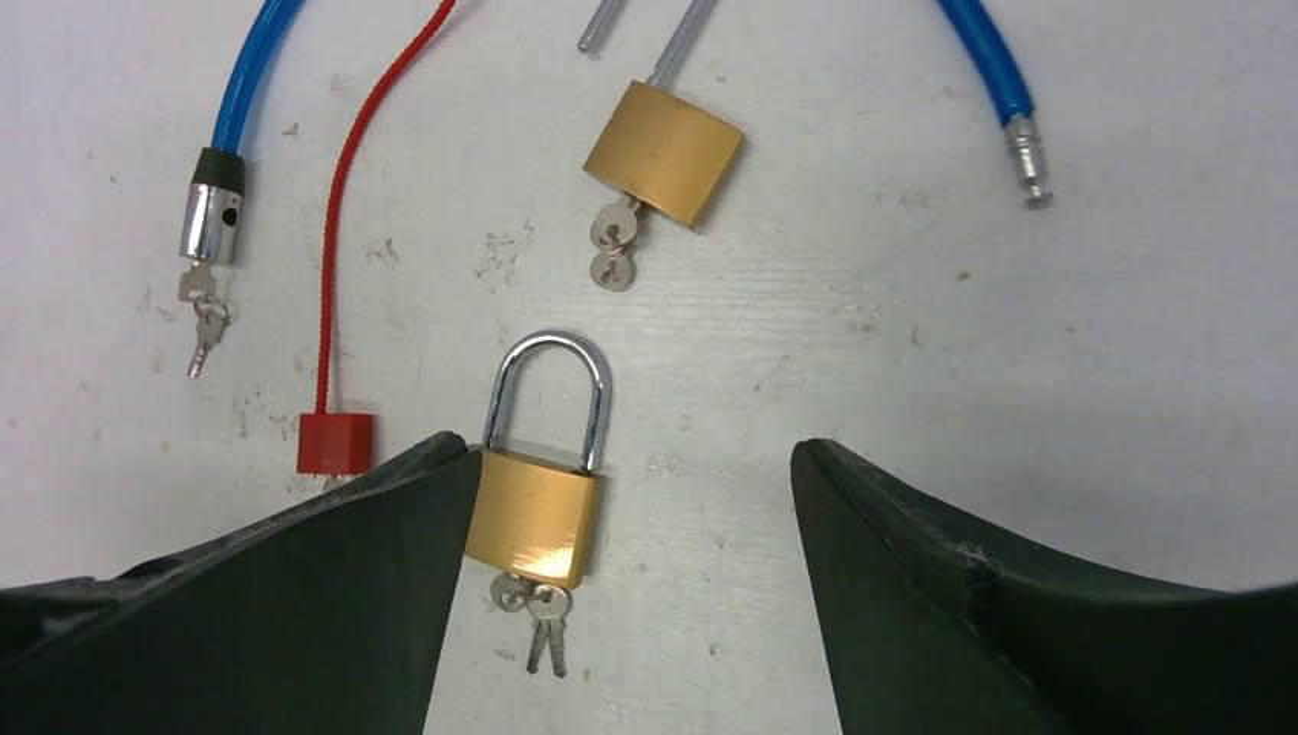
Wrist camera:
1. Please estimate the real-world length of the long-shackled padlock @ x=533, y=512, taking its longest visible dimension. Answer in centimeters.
11.2 centimeters
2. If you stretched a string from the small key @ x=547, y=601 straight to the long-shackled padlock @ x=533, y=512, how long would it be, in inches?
1.9 inches
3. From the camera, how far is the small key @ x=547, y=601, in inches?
12.2 inches
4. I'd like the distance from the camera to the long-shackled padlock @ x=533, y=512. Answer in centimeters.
29.6 centimeters
